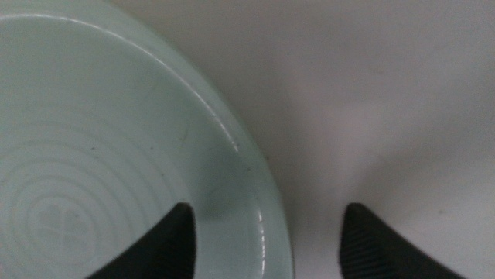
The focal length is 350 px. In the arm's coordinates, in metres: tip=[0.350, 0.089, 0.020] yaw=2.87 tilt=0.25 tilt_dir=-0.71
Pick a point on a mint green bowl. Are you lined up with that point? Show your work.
Mint green bowl: at (126, 142)
Spot straight below the gripper: (271, 220)
Offset right in the picture ≈ -0.054 m
Offset up in the picture ≈ 0.026 m
Picture right, in the arm's axes = (cos(yaw), sin(yaw)) = (cos(2.87), sin(2.87)) = (-0.963, 0.268)
Picture up, in the arm's axes = (-sin(yaw), cos(yaw)) = (-0.268, -0.963)
Move = offset right × picture right + offset up × picture up = -0.054 × (-0.963, 0.268) + 0.026 × (-0.268, -0.963) = (0.045, -0.040) m
Target = tip + move = (0.350, 0.089) + (0.045, -0.040) = (0.395, 0.049) m
Distance to move = √(0.045² + (-0.040)²) = 0.060 m
Lined up (within 0.02 m)? 0.060 ≥ 0.02, so no
